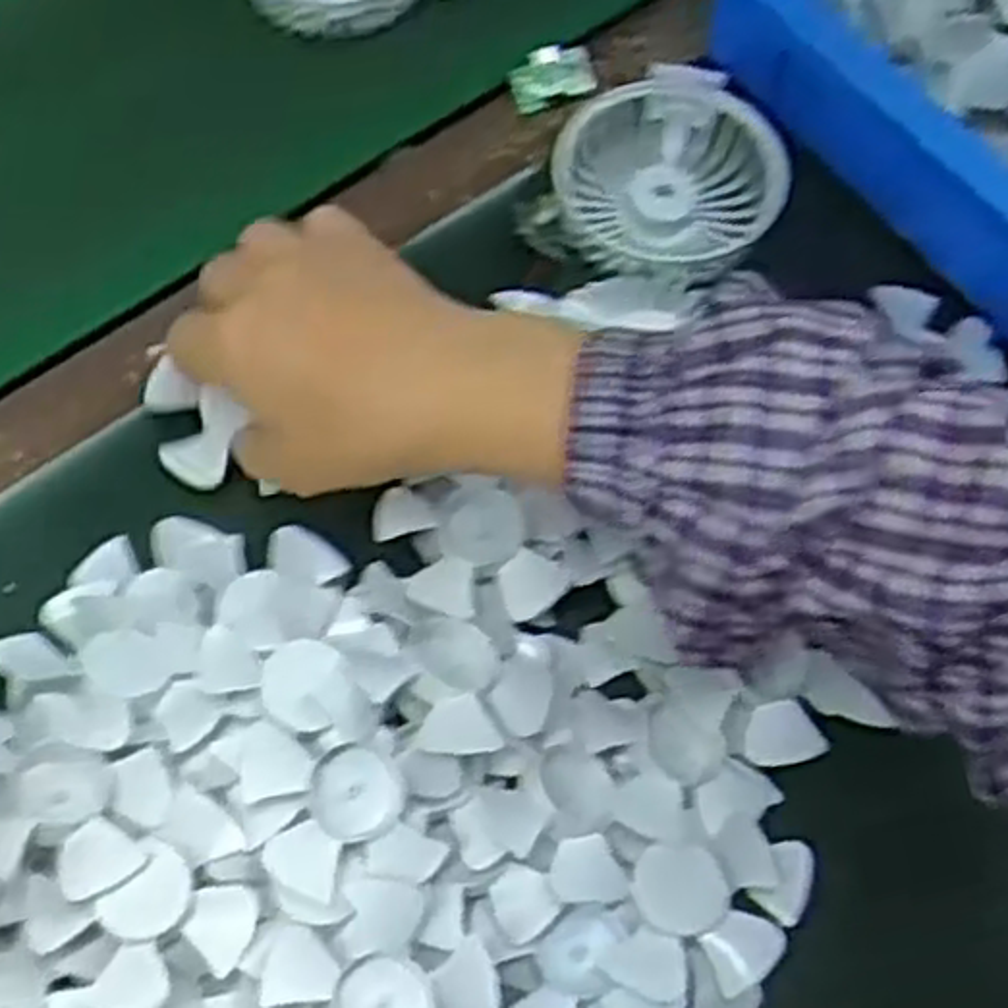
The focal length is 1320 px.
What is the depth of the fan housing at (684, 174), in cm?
54.1
